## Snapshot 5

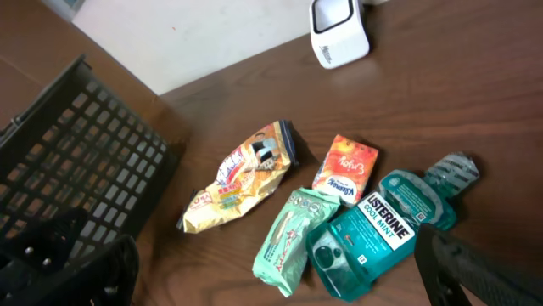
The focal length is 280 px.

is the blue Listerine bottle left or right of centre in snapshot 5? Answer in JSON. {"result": "right"}
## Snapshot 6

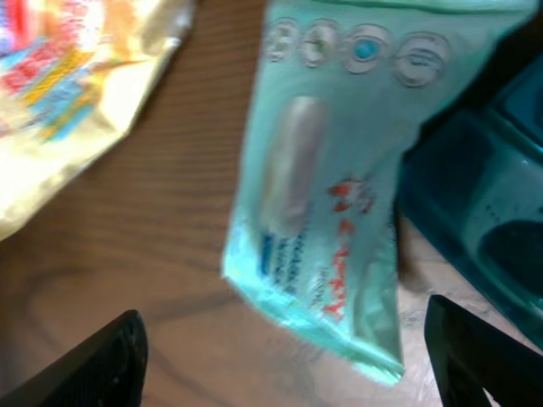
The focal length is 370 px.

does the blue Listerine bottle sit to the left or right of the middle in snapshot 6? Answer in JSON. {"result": "right"}
